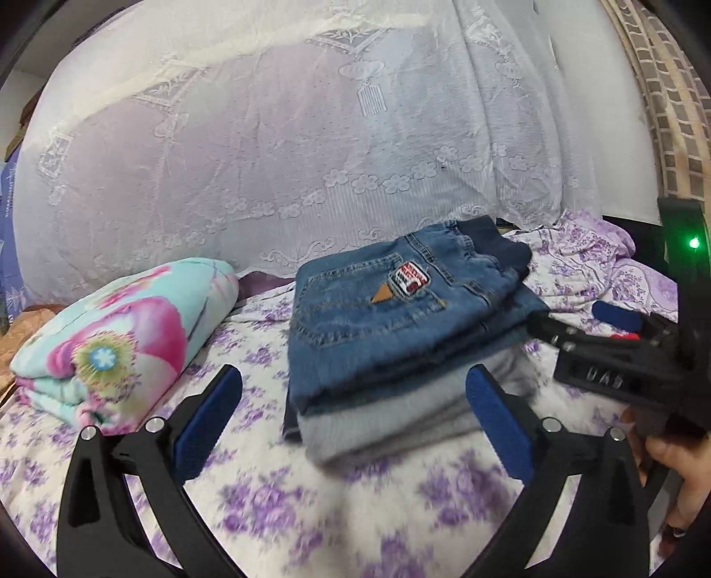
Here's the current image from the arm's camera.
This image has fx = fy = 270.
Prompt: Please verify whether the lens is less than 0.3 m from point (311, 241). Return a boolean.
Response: False

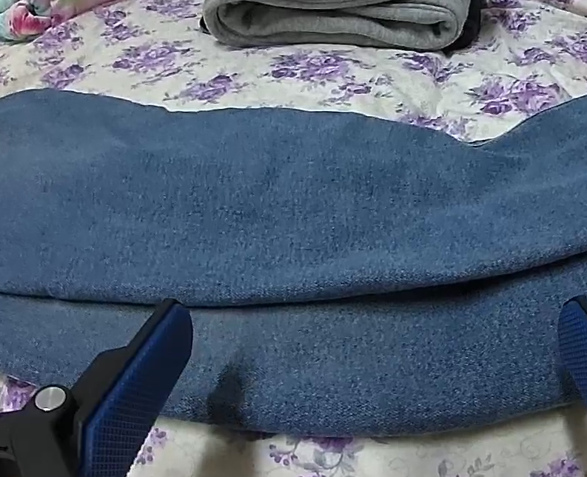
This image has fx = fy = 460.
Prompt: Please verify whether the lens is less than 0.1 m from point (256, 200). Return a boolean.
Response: False

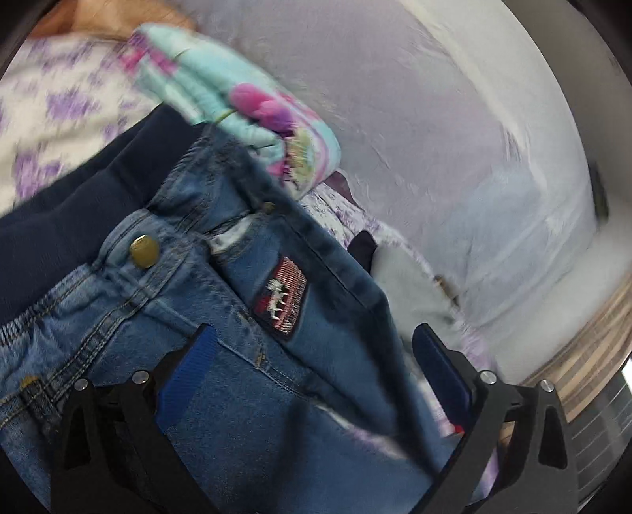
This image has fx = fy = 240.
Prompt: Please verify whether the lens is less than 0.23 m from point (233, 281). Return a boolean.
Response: True

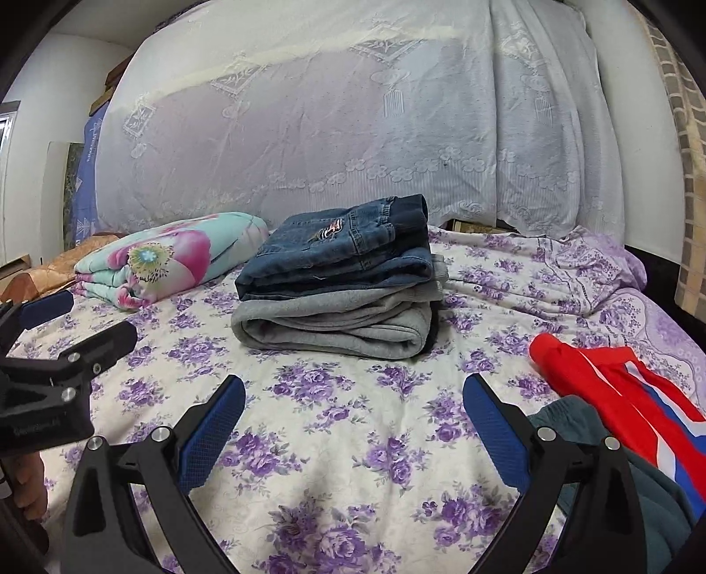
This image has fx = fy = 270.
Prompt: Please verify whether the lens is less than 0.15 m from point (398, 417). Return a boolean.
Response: False

